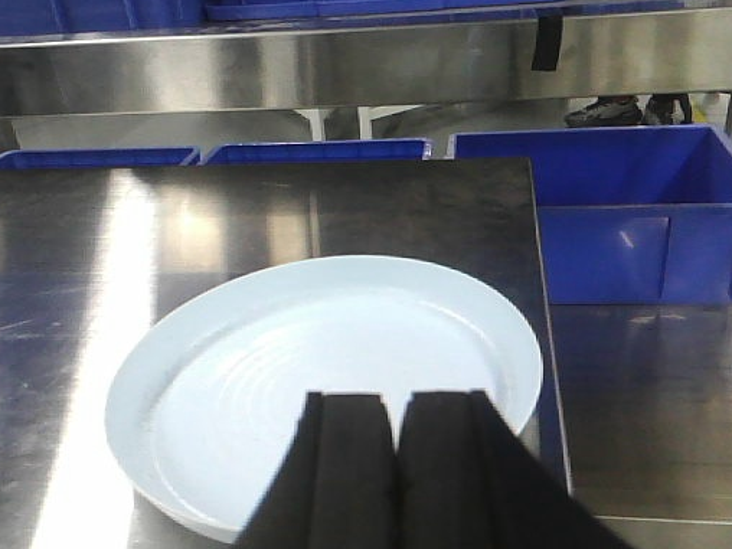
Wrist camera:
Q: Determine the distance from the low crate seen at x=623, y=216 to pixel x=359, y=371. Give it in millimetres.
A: approx 781 mm
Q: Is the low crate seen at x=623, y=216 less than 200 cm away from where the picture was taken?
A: Yes
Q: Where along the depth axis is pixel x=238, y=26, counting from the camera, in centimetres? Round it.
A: Its depth is about 62 cm.
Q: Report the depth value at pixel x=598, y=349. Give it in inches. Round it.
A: It's 39 in away.
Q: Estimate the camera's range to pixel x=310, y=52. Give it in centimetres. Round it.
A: 54 cm from the camera.
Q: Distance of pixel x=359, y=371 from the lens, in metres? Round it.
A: It's 0.34 m away.
